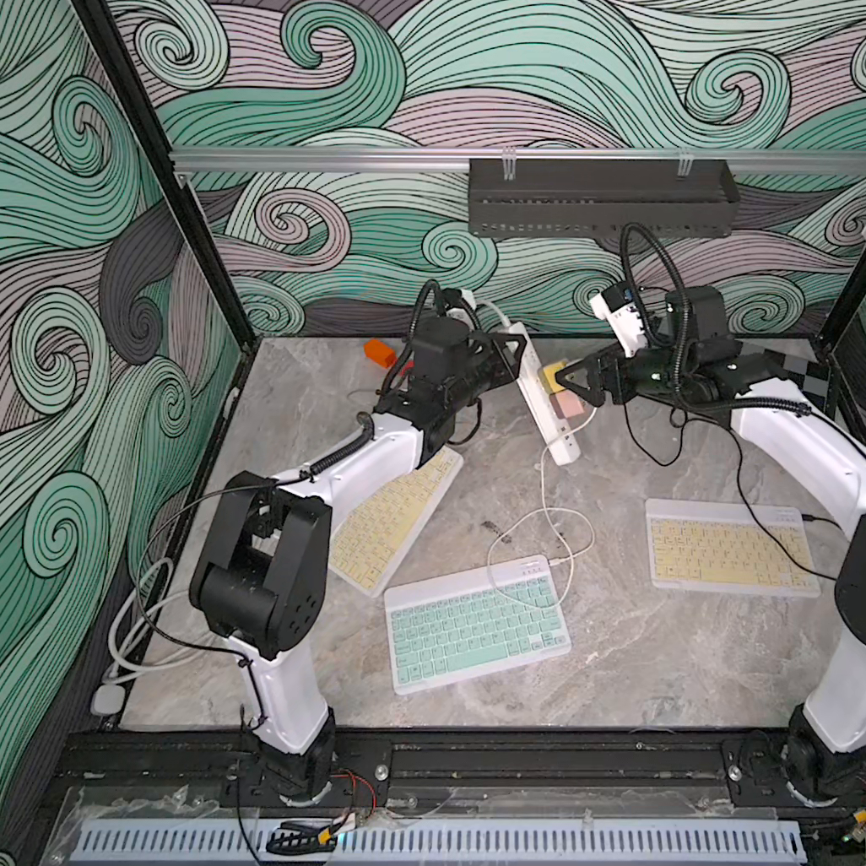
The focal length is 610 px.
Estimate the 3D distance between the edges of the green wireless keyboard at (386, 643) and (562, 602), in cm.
25.4
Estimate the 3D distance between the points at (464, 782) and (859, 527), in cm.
56.5
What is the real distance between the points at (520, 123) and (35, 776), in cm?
106.5
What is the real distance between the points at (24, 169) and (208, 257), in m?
0.383
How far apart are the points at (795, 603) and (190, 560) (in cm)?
90.5
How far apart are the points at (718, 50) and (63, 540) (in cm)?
109.3
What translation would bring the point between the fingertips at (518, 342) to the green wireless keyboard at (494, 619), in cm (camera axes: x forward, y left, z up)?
-2.5, 3.5, -39.8
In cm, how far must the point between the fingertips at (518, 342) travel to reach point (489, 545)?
31.5
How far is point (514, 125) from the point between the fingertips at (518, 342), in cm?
33.9
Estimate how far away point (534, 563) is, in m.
0.928
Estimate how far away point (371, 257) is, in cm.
115.3
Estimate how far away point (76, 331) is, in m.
0.799
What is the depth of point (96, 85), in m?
0.840
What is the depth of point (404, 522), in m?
0.927
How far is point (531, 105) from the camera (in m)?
0.916
